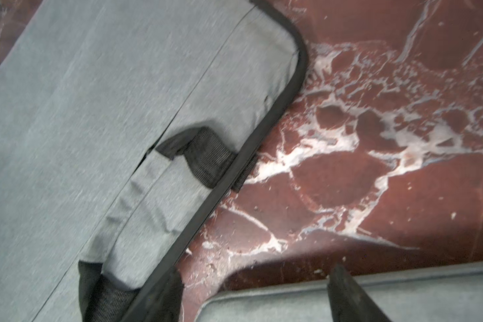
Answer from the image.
**200 mm forward along the gripper axis — would that still leave it short of the grey handle at <195, 154>? (Y/N)**
N

**To center the gripper on the grey handle at <195, 154>, go left or right? Use a full sentence.**
To grasp the grey handle at <195, 154>, the jaws have to slide left.

